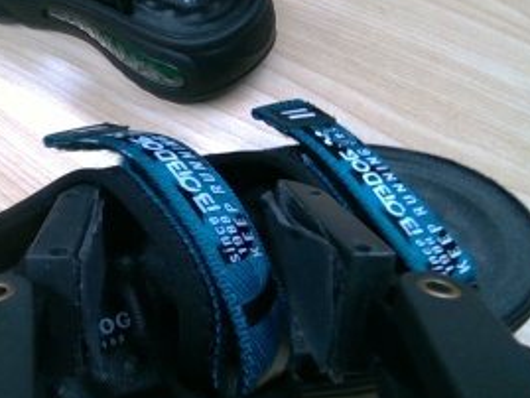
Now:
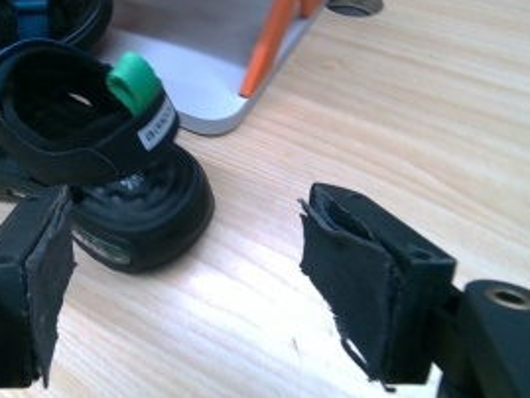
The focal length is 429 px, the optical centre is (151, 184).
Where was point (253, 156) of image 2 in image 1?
out of view
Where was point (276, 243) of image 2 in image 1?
[342, 75]
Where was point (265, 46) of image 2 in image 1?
out of view
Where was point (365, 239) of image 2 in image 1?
on the gripper
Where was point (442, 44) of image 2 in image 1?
out of view
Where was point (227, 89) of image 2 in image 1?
out of view
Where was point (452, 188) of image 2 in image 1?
out of view
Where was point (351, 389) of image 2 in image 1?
hidden
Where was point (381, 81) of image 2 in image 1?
out of view
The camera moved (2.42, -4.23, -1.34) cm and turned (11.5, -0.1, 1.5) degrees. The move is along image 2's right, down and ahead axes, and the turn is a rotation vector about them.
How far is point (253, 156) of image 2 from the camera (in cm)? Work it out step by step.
Match in image 1: out of view, so can't triangulate
Depth by eye: about 25.5 cm
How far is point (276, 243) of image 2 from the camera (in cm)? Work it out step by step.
Match in image 1: (342, 75)
Lens distortion: small
Corrected for the turn = (342, 75) rotated by (-11.5, 0.1, -1.5) degrees = (335, 159)
Disparity in y = 159 - 243 = -84 px
Pixels from centre = 159 - 184 = -25 px
Depth = (focal length * move down - pixels from centre * move ahead) / disparity = (429 * (-4.23) - (-25) * (-1.34)) / (-84) = (-1814.67 - 33.5) / (-84) = -1848.17 / (-84) = 22.0 cm
